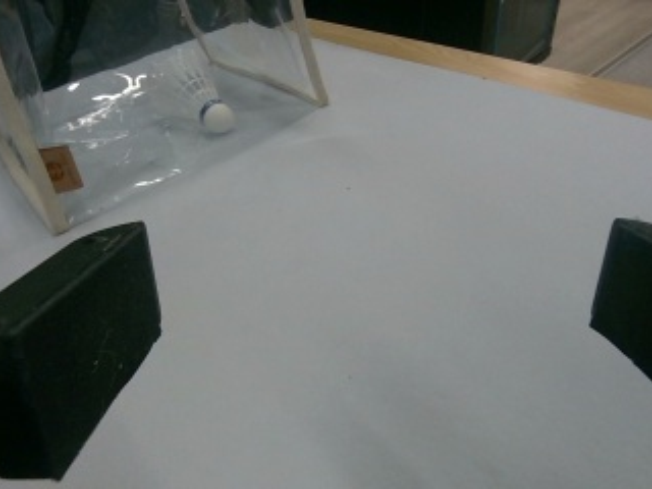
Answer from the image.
Q1. Which object lies further away from the lens, the spot at pixel [622, 104] or the bag at [137, 113]?
1: the bag at [137, 113] 2: the spot at pixel [622, 104]
A1. 1

Q2. Can you tell how far the small brown tag at [62, 170] is from the camera?
1: 0.59m 2: 0.30m 3: 0.16m 4: 1.14m
A2. 2

Q3. Depth to the spot at pixel [17, 294], please.
1: 0.18m 2: 0.09m 3: 0.06m 4: 0.13m
A3. 3

Q4. Compare the depth of the spot at pixel [72, 263] and the spot at pixel [25, 172]. Which is farther?
1: the spot at pixel [25, 172] 2: the spot at pixel [72, 263]
A4. 1

Q5. Estimate the distance between the camera and the spot at pixel [21, 210].
1: 0.71m 2: 0.08m 3: 0.35m 4: 0.17m
A5. 3

Q6. Compute the norm of the vector from the small brown tag at [62, 170] to the bag at [137, 113].
1: 0.05m 2: 0.09m 3: 0.17m
A6. 3

Q7. Depth to the spot at pixel [512, 365], please.
1: 0.20m 2: 0.10m
A7. 1

Q8. How far into the scene is the spot at pixel [247, 155], counting from the camera?
1: 0.36m 2: 1.20m 3: 2.18m 4: 0.66m
A8. 1

